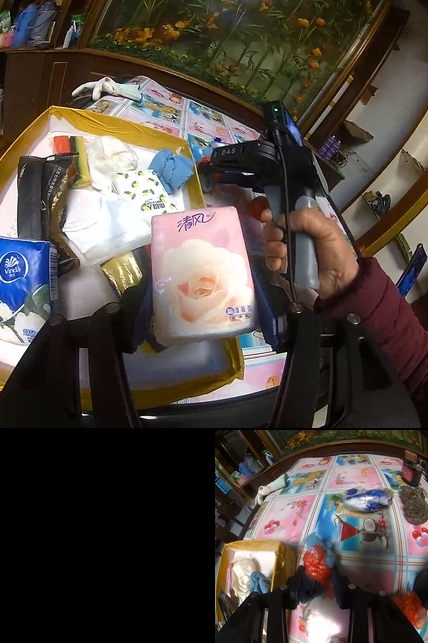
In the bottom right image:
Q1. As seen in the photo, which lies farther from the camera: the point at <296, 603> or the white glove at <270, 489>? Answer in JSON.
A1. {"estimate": "white glove at <270, 489>"}

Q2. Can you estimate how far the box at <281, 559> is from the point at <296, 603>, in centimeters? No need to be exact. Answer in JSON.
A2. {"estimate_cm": 6}

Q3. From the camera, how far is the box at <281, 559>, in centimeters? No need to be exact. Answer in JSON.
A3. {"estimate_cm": 12}

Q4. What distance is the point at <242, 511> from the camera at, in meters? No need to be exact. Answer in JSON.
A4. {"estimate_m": 2.28}

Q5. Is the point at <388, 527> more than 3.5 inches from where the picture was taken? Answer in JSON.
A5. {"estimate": true}

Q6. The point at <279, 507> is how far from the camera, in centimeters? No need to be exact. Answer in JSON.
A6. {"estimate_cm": 24}

